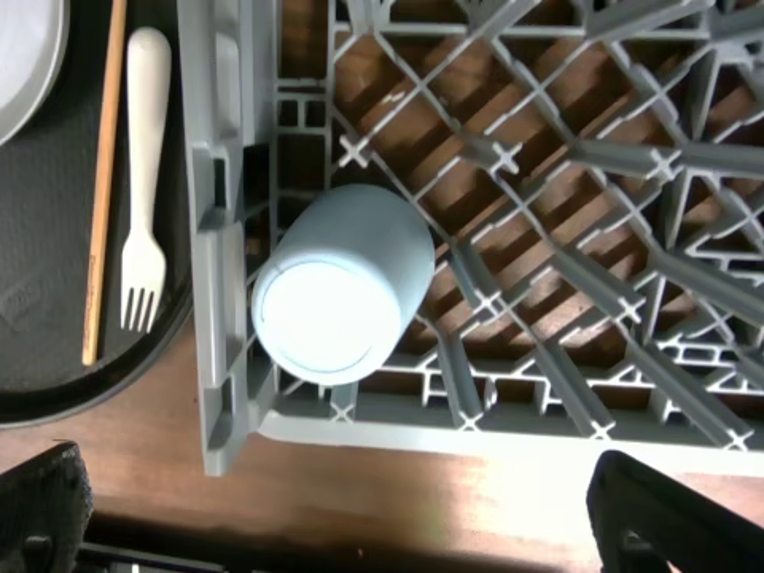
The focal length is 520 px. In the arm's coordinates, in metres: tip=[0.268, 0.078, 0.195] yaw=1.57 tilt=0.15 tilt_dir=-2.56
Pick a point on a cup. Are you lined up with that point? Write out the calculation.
Cup: pixel (344, 279)
Spot straight below the gripper: (354, 305)
Gap right in the picture ≈ -0.004 m
Gap up in the picture ≈ 0.010 m
Picture right, in the arm's axes = (cos(yaw), sin(yaw)) = (cos(1.57), sin(1.57)) = (0.001, 1.000)
Picture up, in the arm's axes = (-sin(yaw), cos(yaw)) = (-1.000, 0.001)
Move = gap right × picture right + gap up × picture up = -0.004 × (0.001, 1.000) + 0.010 × (-1.000, 0.001) = (-0.010, -0.004) m
Goal = tip + move = (0.268, 0.078) + (-0.010, -0.004) = (0.258, 0.074) m
Length of the move = √((-0.010)² + (-0.004)²) = 0.011 m
Lined up (within 0.02 m)? 0.011 < 0.02, so yes
